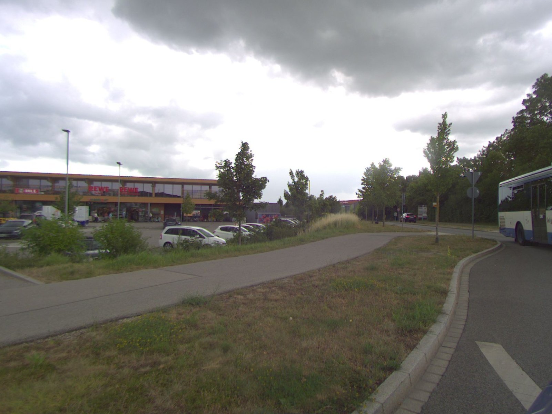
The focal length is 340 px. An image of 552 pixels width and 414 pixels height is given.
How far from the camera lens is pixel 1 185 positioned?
62396 mm

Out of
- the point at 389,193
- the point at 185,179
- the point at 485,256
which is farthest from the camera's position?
the point at 185,179

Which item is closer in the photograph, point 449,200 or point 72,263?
point 72,263

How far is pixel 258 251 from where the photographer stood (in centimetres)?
1148

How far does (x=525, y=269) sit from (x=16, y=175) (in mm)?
74649

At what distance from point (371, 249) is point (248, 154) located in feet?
32.1

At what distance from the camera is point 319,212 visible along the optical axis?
48735mm

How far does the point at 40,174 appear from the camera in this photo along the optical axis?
2425 inches

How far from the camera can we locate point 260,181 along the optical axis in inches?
734

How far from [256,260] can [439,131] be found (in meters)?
9.52

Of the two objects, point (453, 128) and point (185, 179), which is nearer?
point (453, 128)

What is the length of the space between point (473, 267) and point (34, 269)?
10290mm

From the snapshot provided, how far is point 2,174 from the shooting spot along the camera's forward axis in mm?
61355

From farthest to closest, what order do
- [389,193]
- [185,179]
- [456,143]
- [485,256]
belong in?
[185,179], [389,193], [456,143], [485,256]

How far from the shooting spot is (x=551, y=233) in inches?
454

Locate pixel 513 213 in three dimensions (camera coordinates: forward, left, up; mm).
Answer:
(15416, -11062, -292)

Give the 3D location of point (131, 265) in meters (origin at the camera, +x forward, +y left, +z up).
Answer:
(8.22, 3.38, -1.31)

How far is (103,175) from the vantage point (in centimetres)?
6406

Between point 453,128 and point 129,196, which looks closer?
point 453,128

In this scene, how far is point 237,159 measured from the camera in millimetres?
18787

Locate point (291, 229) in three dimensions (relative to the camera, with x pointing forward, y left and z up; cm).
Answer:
(2469, -117, -159)

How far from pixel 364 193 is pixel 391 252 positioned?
2692cm

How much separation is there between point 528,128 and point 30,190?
68.2 metres
